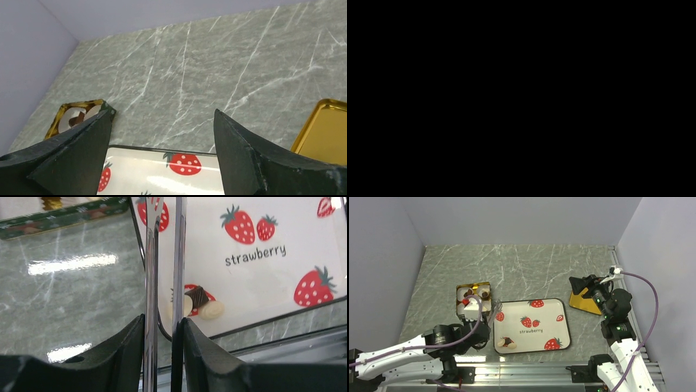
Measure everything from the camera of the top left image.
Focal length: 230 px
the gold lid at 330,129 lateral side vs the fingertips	Right.
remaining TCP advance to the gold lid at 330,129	4 in.
